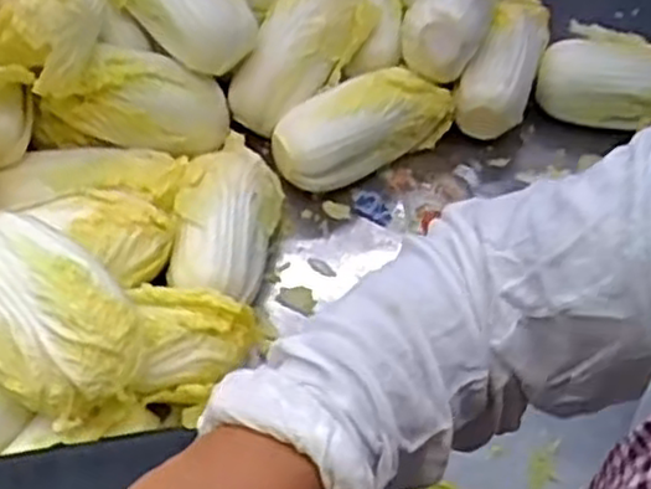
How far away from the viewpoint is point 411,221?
700 mm

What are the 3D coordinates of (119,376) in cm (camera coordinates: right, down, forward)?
(-11.6, 7.5, 50.3)

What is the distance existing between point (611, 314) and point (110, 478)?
23.9 centimetres

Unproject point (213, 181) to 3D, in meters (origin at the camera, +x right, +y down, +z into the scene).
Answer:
(-0.080, -0.045, 0.642)

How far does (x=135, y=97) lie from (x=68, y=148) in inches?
2.76

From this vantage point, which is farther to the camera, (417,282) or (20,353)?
(20,353)

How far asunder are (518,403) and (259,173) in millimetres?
324

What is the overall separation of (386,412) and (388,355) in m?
0.022

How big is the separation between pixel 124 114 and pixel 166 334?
0.177 metres

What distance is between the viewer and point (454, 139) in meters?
0.716

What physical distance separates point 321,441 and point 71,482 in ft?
0.532

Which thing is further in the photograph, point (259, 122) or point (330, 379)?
point (259, 122)

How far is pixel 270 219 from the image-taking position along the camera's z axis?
651mm

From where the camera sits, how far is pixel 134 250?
0.595 metres

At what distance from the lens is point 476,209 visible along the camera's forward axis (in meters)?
0.395

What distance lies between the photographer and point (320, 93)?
0.672 metres

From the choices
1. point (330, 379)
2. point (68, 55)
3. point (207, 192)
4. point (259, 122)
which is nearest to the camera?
point (330, 379)

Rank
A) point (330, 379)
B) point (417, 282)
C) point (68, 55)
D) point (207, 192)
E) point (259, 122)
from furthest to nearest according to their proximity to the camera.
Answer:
point (259, 122) → point (207, 192) → point (68, 55) → point (417, 282) → point (330, 379)

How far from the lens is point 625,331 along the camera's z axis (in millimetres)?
328

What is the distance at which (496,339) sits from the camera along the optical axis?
1.179ft

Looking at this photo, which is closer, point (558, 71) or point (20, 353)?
point (20, 353)

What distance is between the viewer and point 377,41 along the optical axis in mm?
690

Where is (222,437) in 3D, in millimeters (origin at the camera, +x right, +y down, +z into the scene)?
(-36, 67, 310)
